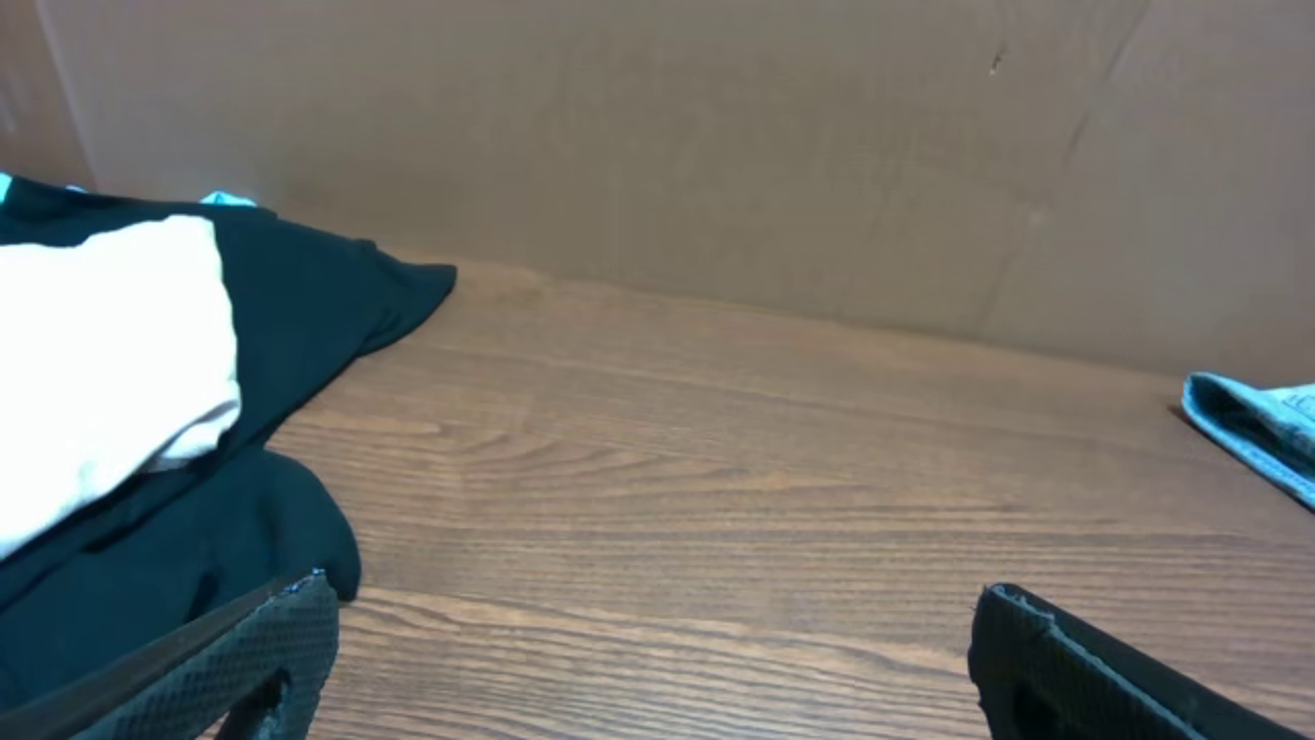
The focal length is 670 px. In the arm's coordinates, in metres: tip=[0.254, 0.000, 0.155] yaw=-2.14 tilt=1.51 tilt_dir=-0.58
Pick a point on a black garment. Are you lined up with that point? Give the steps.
Black garment: at (231, 523)
Where the gripper would land if lowered straight down: below the picture
Error right in the picture ~ -0.158 m
Error up in the picture ~ 0.150 m
Picture right, in the arm's axes = (cos(yaw), sin(yaw)) = (cos(-2.14), sin(-2.14)) = (-0.539, -0.842)
Picture up, in the arm's axes = (-sin(yaw), cos(yaw)) = (0.842, -0.539)
Move = error right * picture right + error up * picture up = -0.158 * (-0.539, -0.842) + 0.150 * (0.842, -0.539) = (0.211, 0.052) m
Target = tip + move = (0.254, 0.000) + (0.211, 0.052) = (0.465, 0.052) m
Length of the move = sqrt(0.211**2 + 0.052**2) = 0.217 m
Lined up (within 0.02 m)? 0.217 >= 0.02, so no
